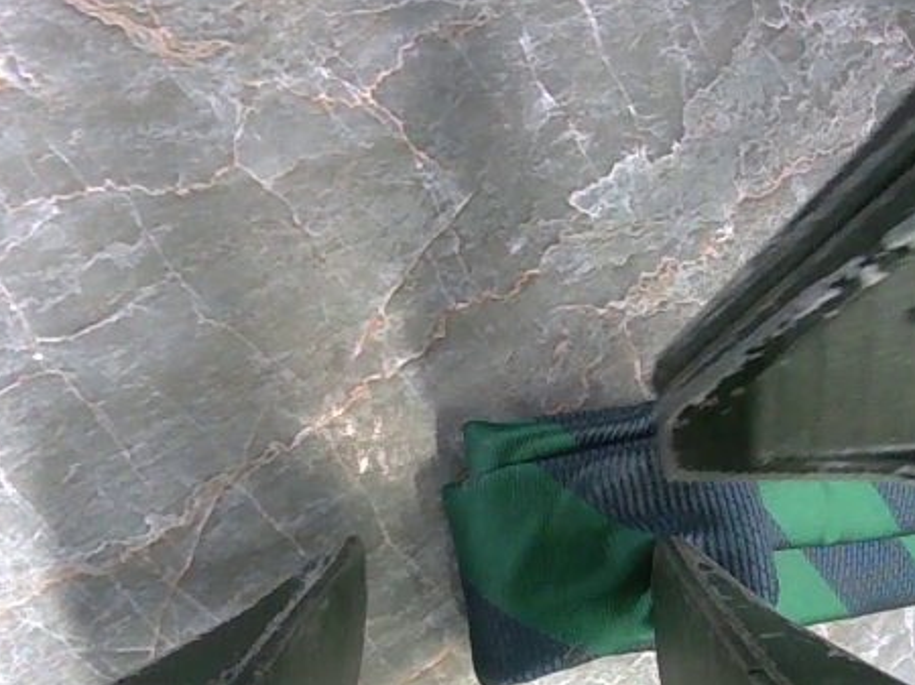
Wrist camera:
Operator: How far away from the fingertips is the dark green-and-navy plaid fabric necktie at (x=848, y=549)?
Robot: about 8.8 centimeters
